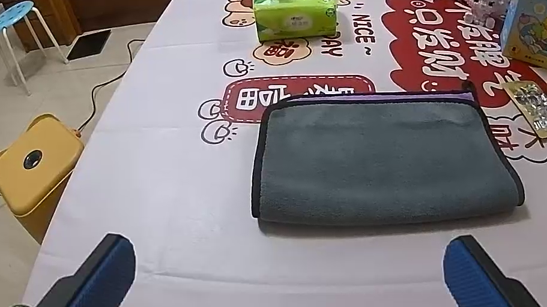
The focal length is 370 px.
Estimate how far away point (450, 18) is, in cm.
62.9
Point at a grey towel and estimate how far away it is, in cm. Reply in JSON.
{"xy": [383, 157], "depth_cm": 41.2}
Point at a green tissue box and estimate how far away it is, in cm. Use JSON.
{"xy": [295, 6], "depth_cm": 56.2}
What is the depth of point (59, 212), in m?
0.404
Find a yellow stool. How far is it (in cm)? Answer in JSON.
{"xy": [32, 168], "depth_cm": 85.3}
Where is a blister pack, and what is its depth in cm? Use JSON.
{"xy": [536, 105], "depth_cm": 45.3}
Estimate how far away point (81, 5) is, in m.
2.081
